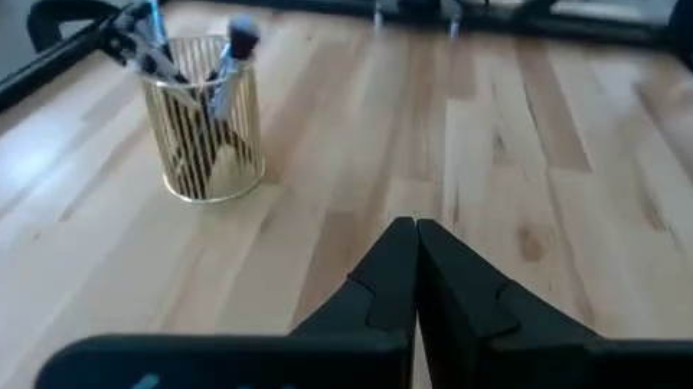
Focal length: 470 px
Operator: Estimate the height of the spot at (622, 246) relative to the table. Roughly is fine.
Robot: Its height is 0.00 metres.
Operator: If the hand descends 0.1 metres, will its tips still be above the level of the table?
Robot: yes
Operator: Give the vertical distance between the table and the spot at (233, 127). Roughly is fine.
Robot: Its height is 0.06 metres.
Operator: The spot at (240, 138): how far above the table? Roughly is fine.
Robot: Its height is 0.05 metres.
